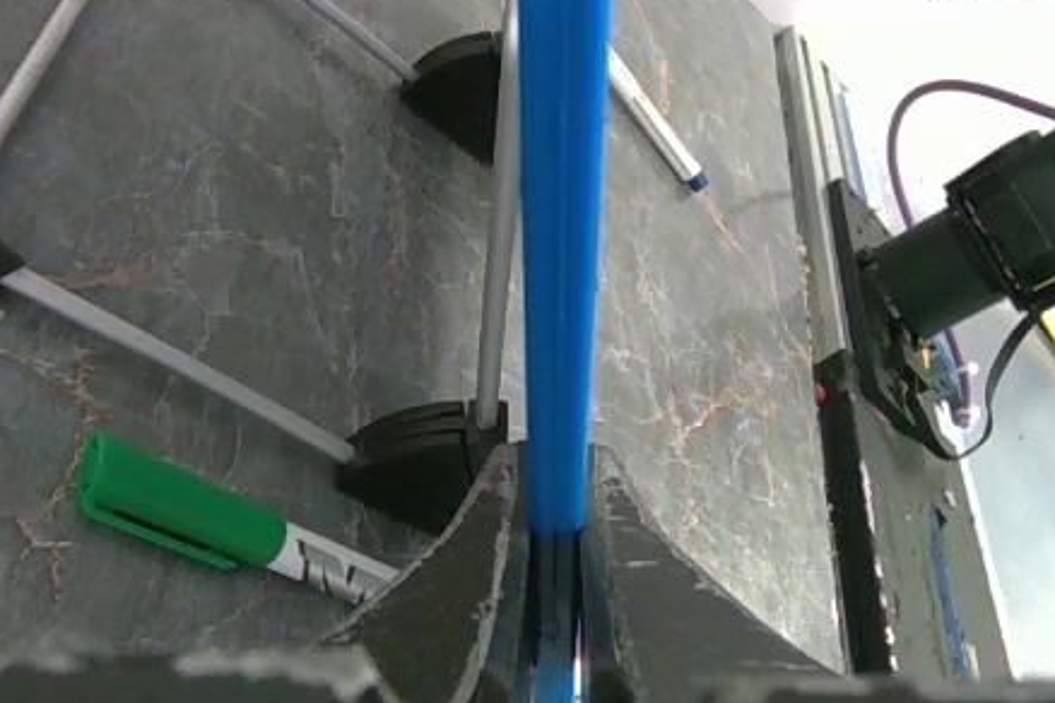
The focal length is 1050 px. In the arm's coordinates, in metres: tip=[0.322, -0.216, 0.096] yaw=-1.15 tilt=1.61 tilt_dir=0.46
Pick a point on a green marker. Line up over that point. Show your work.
Green marker: pixel (148, 499)
Spot straight below the gripper: (230, 668)
Gap right in the picture ~ -0.028 m
Gap up in the picture ~ 0.021 m
Picture right, in the arm's axes = (cos(yaw), sin(yaw)) = (cos(-1.15), sin(-1.15)) = (0.408, -0.913)
Picture up, in the arm's axes = (-sin(yaw), cos(yaw)) = (0.913, 0.408)
Move = gap right * picture right + gap up * picture up = -0.028 * (0.408, -0.913) + 0.021 * (0.913, 0.408) = (0.008, 0.034) m
Goal = tip + move = (0.322, -0.216) + (0.008, 0.034) = (0.330, -0.182) m
Distance to move = sqrt(0.008**2 + 0.034**2) = 0.035 m
Lined up before moving (within 0.02 m)? 0.035 >= 0.02, so no
